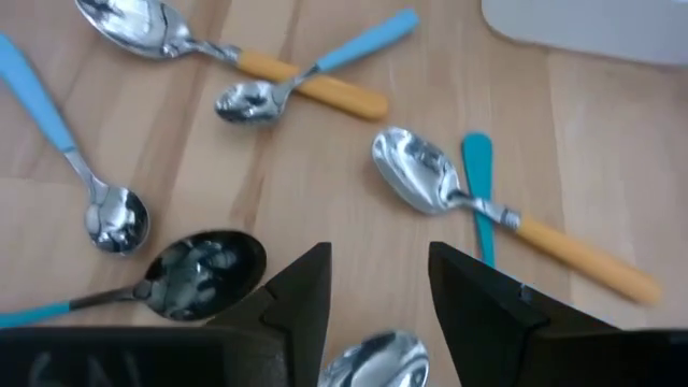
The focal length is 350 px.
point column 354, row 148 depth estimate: 8 in
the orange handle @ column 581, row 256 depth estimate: 8 in
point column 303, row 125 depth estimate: 8 in
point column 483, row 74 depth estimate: 10 in
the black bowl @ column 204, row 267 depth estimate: 6 in
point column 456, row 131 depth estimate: 9 in
